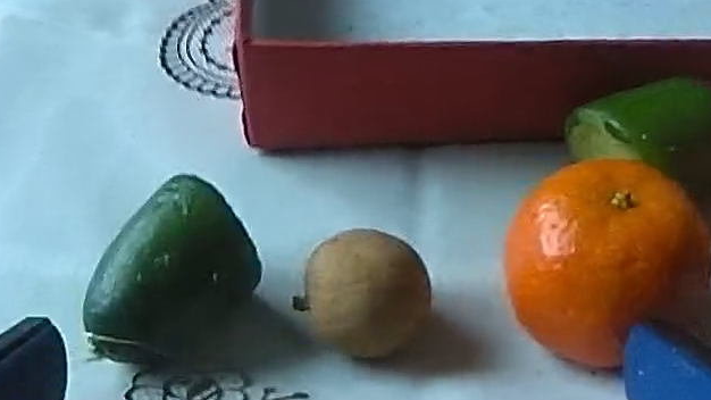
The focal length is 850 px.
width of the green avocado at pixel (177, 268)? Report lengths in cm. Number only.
2.7
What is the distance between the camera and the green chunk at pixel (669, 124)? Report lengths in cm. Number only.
18.7
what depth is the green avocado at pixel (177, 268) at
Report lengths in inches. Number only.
6.3
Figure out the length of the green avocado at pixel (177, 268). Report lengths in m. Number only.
0.038
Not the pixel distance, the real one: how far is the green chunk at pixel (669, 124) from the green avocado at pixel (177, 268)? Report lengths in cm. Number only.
11.4
